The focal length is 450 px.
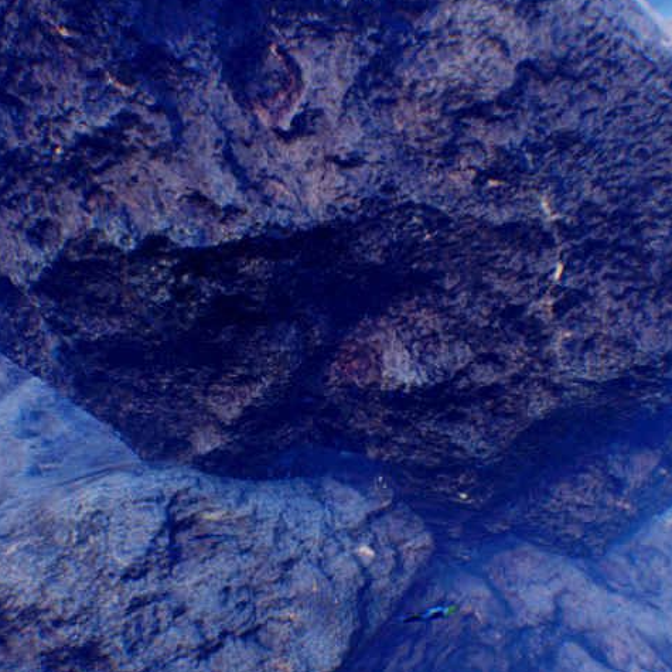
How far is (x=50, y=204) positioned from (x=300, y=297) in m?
2.01

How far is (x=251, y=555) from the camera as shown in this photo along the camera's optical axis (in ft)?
14.3

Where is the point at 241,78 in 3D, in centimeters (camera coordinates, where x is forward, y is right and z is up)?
(372, -77, 202)

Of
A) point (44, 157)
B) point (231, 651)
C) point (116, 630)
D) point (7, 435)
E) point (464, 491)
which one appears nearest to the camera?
point (44, 157)

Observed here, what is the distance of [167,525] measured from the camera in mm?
4069

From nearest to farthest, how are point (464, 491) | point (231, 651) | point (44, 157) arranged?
1. point (44, 157)
2. point (231, 651)
3. point (464, 491)

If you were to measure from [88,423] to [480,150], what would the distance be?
18.3ft

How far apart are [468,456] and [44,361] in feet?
13.8

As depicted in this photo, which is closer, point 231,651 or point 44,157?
point 44,157

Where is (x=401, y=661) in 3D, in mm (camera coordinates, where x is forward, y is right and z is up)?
(5545, 822, -4163)

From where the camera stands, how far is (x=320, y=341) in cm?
416

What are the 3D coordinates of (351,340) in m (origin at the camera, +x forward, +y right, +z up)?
(4.37, 0.13, -0.06)

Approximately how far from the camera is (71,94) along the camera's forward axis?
10.4 ft

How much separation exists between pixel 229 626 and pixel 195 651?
36cm

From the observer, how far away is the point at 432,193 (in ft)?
12.6

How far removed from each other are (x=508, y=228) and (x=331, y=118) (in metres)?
1.66

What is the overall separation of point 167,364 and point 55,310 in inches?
39.0

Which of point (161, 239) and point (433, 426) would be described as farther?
point (433, 426)

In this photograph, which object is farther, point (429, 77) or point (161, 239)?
point (429, 77)

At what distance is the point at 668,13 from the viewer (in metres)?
14.6

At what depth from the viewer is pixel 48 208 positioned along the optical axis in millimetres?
3208

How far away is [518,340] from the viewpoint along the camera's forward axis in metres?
4.12

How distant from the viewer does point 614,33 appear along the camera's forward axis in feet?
12.1
